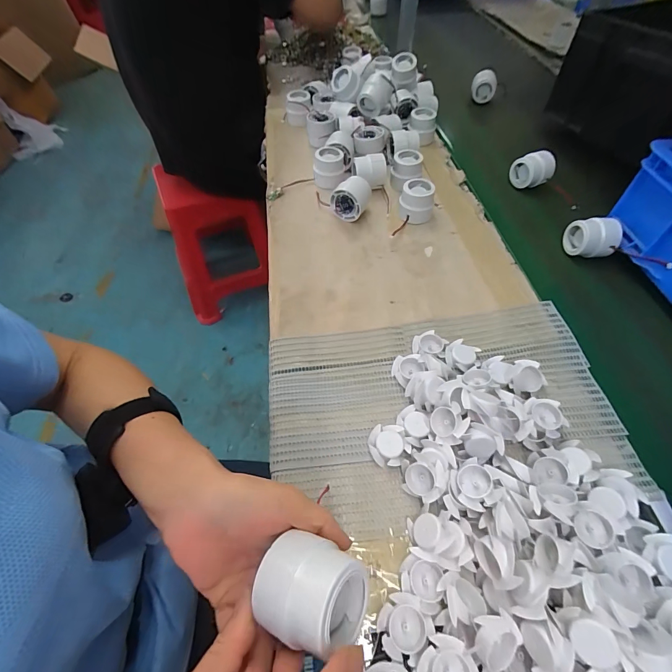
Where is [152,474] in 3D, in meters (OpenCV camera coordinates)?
(-0.120, 0.091, 0.228)

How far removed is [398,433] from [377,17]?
1709 millimetres

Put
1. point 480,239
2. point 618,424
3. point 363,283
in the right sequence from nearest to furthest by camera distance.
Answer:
point 618,424
point 363,283
point 480,239

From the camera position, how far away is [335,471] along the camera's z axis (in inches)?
13.23

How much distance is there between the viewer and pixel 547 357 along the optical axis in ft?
1.323

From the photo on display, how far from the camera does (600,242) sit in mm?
477

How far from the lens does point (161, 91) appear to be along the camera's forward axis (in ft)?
3.090

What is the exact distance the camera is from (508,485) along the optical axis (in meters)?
0.299

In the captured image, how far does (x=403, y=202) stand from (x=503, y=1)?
1.794m

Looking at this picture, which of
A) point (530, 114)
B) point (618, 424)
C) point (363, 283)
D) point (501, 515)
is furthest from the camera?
point (530, 114)

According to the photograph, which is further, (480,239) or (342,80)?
(342,80)

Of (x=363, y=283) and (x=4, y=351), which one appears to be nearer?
(x=4, y=351)

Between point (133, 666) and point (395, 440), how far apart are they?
29.6 cm

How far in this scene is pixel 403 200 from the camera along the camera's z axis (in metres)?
0.543

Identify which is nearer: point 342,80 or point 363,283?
point 363,283

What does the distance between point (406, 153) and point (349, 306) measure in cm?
31.4

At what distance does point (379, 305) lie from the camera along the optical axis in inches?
17.85

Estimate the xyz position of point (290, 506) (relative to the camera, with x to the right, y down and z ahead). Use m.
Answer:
(-0.029, 0.109, 0.221)

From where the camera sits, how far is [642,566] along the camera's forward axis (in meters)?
0.264

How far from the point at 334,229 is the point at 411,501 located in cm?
40.2

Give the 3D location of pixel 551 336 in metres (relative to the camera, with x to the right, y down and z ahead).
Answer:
(0.259, 0.001, 0.420)

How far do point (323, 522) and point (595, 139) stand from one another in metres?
0.829

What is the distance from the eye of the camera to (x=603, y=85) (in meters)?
0.615
